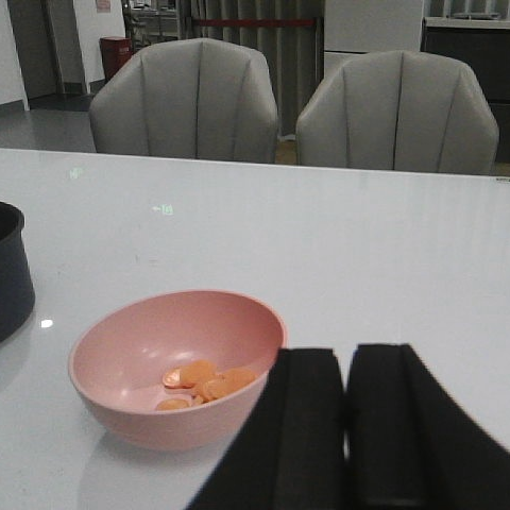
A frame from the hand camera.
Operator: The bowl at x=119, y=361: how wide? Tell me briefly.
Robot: 126 mm
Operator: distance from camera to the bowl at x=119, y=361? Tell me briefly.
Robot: The bowl at x=119, y=361 sits about 363 mm away.
